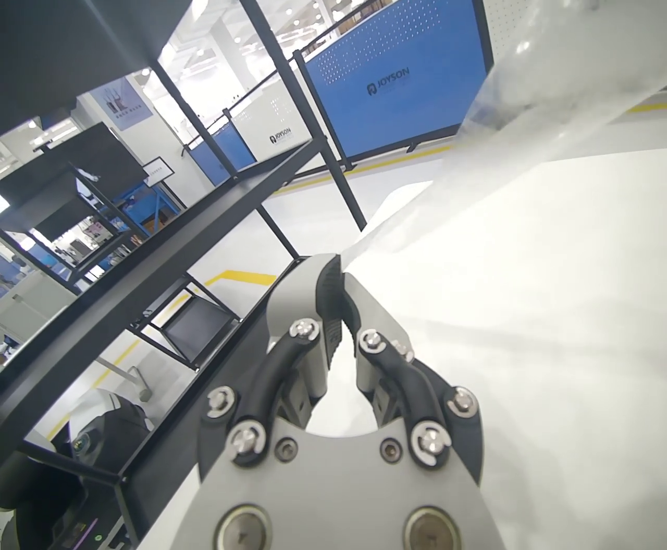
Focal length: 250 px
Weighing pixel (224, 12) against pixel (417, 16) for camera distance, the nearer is pixel (417, 16).
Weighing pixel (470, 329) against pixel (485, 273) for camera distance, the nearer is pixel (470, 329).
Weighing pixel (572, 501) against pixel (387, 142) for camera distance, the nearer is pixel (572, 501).
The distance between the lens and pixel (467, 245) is 249 mm.
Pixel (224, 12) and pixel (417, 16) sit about 2725 mm from each other.
